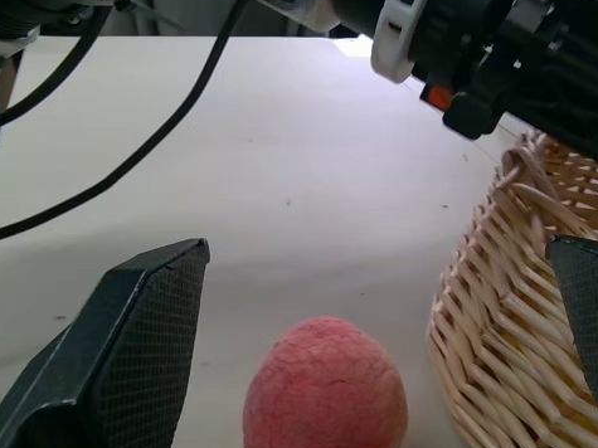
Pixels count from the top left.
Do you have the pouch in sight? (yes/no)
no
